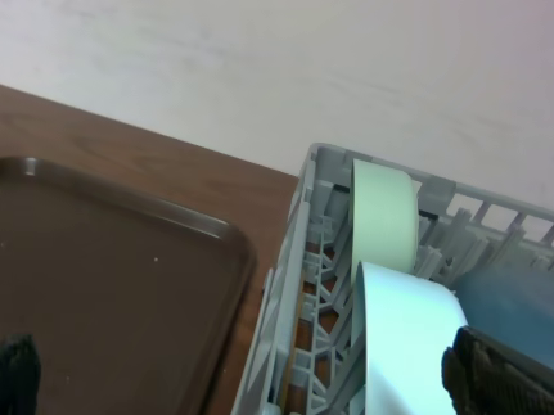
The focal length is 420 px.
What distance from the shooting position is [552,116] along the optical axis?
21.40 inches

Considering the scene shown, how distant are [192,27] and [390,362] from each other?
50.4cm

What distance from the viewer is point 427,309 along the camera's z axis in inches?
7.98

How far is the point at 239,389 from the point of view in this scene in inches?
10.01

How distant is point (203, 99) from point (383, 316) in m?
0.469

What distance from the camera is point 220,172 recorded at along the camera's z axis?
56.0 cm

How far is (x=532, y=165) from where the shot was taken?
0.571 m

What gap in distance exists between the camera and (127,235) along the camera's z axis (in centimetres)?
38.5

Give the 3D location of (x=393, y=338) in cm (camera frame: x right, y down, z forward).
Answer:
(5.1, 5.7, 18.7)

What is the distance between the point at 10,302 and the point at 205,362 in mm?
146

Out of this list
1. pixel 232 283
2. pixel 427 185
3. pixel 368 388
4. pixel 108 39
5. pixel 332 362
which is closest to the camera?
pixel 368 388

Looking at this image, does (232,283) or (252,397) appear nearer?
(252,397)

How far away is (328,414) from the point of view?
10.78 inches

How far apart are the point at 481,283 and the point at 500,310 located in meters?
0.029

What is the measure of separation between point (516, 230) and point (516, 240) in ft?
0.038

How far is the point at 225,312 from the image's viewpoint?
333 millimetres

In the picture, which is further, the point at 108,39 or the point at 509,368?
the point at 108,39

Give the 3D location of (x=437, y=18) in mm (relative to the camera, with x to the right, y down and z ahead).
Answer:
(188, -223, 514)

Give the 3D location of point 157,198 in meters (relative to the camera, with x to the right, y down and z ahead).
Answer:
(-0.127, -0.010, 0.433)

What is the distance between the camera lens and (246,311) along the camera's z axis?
34.4 cm

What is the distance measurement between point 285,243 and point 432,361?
0.530 feet

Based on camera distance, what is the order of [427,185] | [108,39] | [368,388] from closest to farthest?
[368,388], [427,185], [108,39]
